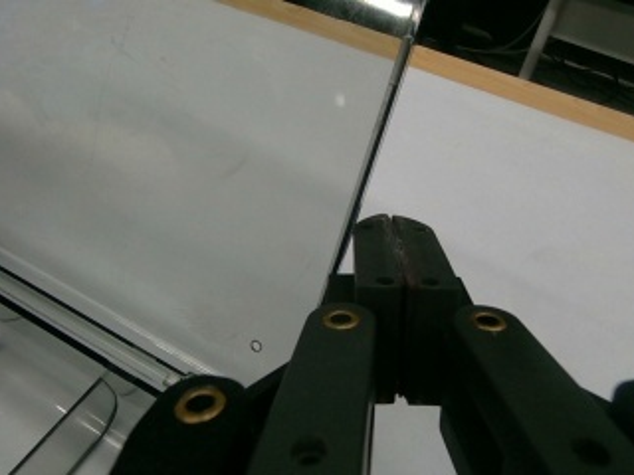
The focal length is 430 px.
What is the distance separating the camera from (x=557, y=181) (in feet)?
0.787

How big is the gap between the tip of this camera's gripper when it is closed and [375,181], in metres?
0.132

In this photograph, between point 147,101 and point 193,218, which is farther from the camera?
point 147,101

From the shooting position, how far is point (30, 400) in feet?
0.511

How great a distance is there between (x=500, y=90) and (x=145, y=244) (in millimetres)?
282

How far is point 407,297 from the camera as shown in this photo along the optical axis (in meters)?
0.079

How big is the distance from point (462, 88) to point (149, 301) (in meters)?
0.253

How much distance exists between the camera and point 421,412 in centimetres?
15.4

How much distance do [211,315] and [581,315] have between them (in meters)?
0.160

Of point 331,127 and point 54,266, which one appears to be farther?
point 331,127

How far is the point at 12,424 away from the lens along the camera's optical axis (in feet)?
0.494

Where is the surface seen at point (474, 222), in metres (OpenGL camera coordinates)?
(0.082, 0.008, -0.217)

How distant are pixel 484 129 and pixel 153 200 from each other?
8.00 inches

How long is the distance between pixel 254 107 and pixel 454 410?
0.244 meters

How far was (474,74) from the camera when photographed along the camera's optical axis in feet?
1.133

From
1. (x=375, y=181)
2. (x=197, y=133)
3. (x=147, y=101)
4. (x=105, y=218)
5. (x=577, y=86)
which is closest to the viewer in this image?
(x=105, y=218)

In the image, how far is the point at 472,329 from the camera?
2.68 inches

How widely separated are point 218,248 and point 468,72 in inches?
10.38

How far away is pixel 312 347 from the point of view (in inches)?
2.60

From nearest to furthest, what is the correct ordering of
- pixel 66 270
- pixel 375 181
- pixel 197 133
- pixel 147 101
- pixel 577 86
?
pixel 66 270 < pixel 375 181 < pixel 197 133 < pixel 147 101 < pixel 577 86

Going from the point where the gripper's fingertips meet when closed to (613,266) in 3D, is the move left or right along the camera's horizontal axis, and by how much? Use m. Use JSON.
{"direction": "right", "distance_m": 0.128}

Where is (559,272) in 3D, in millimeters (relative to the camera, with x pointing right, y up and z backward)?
(117, -17, -196)

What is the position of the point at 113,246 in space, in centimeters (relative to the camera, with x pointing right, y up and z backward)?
(-9.2, -0.4, -20.4)

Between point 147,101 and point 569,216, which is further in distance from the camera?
point 147,101

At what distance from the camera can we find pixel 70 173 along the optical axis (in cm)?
23.6

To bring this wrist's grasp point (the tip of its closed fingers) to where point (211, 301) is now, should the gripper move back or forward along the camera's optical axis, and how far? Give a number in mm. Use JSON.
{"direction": "forward", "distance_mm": 73}

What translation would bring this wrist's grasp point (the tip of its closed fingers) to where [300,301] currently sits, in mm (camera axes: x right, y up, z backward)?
(-25, -19, -73)
